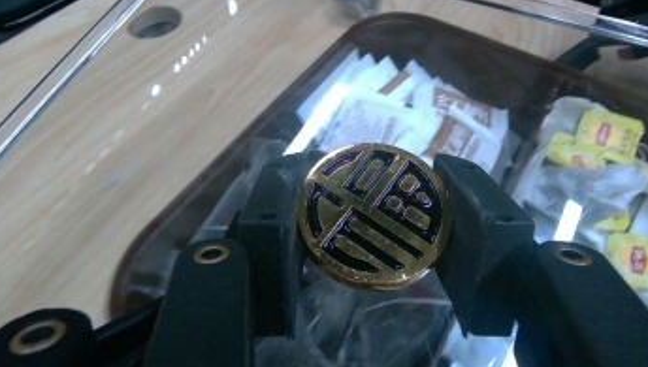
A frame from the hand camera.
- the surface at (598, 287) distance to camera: 63 millimetres
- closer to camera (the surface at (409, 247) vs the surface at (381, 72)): The surface at (409, 247)
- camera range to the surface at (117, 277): 164 millimetres
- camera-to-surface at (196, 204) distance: 190 millimetres
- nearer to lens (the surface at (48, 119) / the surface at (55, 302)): The surface at (55, 302)
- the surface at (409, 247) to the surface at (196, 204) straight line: 126 millimetres
